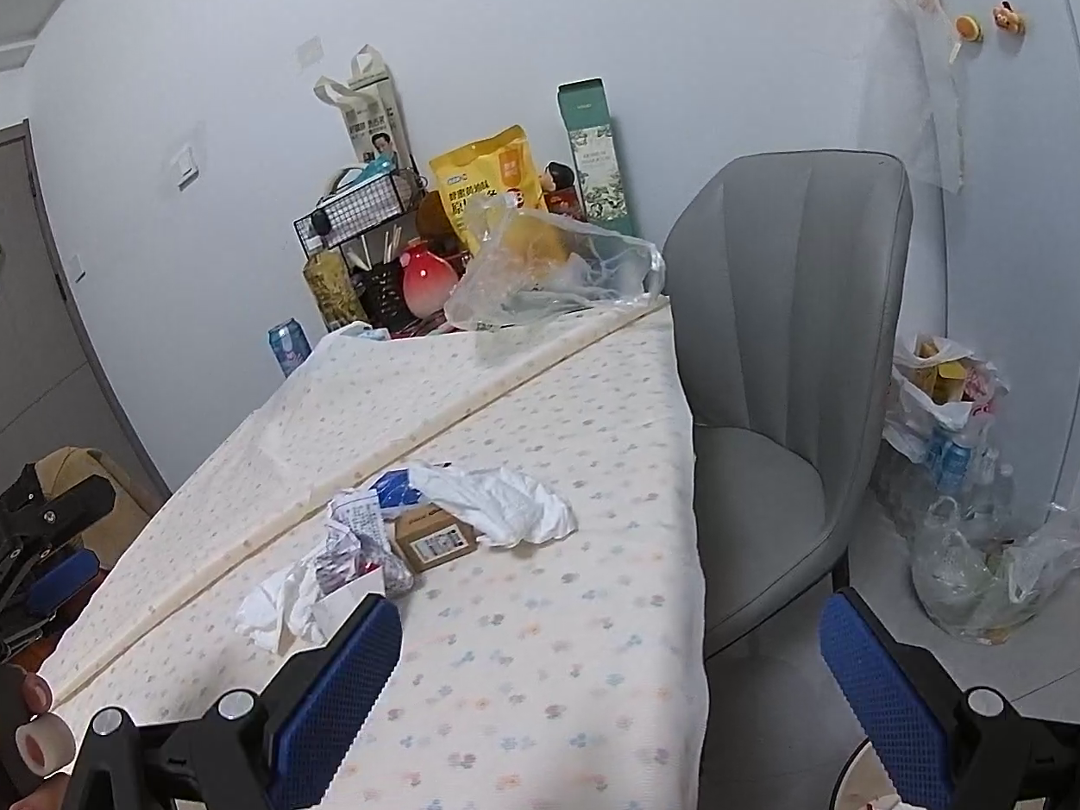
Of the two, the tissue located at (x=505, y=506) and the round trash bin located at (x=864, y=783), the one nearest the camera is the tissue.
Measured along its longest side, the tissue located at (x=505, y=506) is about 8.5 centimeters.
